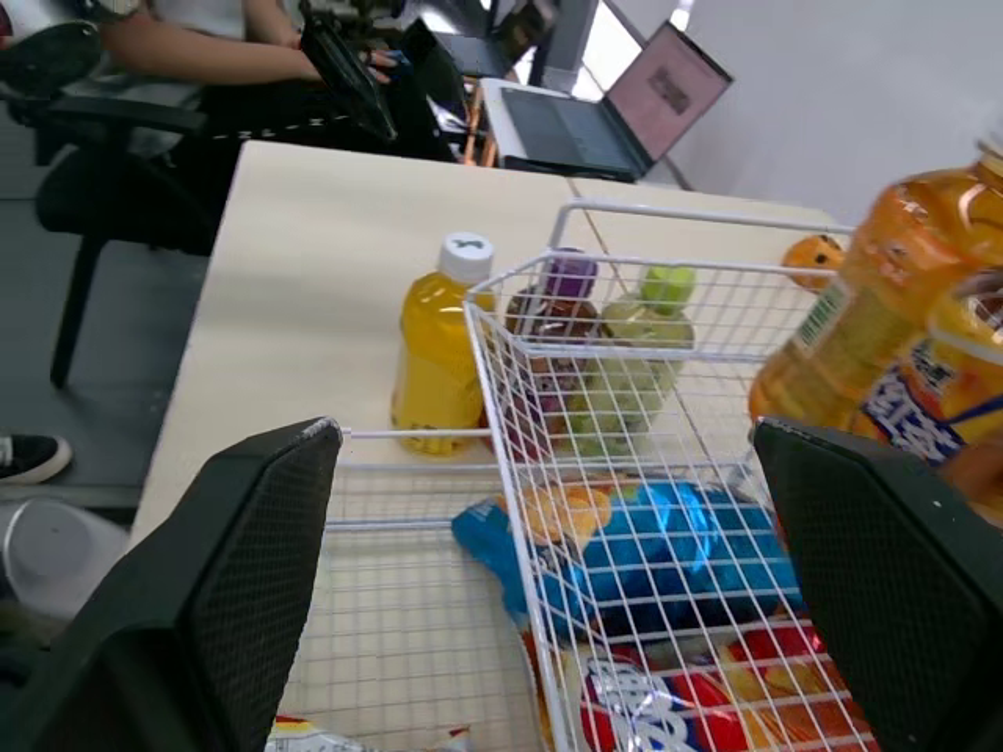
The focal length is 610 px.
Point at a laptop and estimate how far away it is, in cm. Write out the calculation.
Location: (615, 137)
Endpoints: (525, 152), (724, 71)
Apparent size = √((724 − 525)² + (152 − 71)²) = 215 px
Real size ≈ 36.7 cm
Depth = focal length × real size ÷ apparent size = 610 × 36.7 ÷ 215 = 104.1 cm
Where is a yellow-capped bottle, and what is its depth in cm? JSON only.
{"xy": [436, 390], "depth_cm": 39.4}
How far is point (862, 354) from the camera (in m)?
0.233
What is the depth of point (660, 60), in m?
1.160
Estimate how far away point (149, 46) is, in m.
0.955
